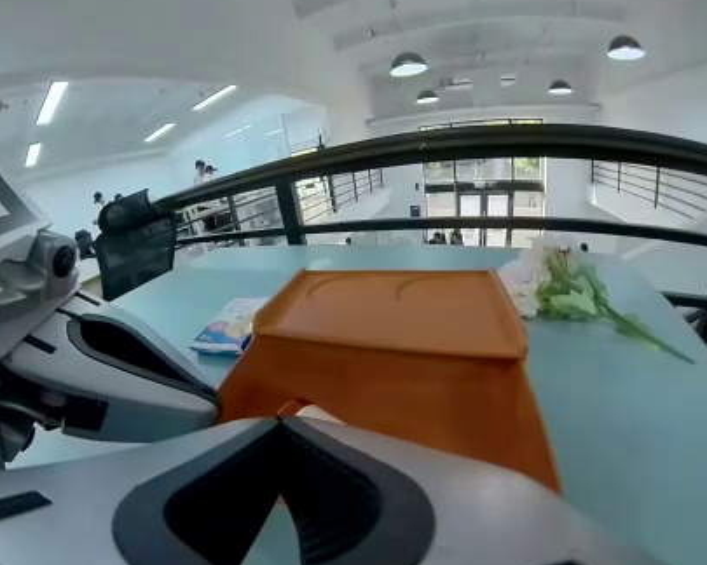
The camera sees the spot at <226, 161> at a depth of 154.1 inches.
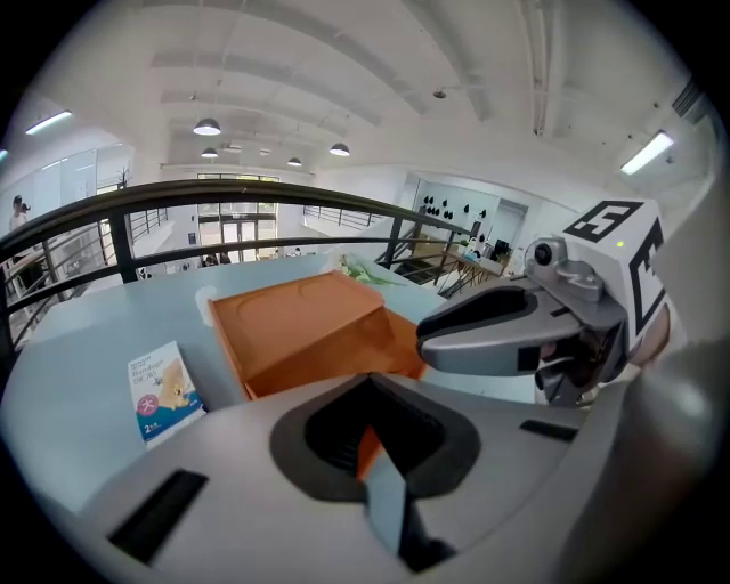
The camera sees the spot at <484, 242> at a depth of 182.9 inches.
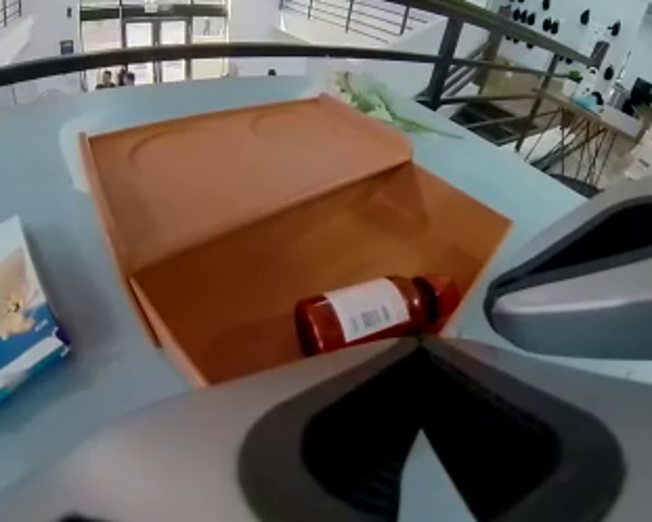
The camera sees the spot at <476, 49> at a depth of 125.3 inches.
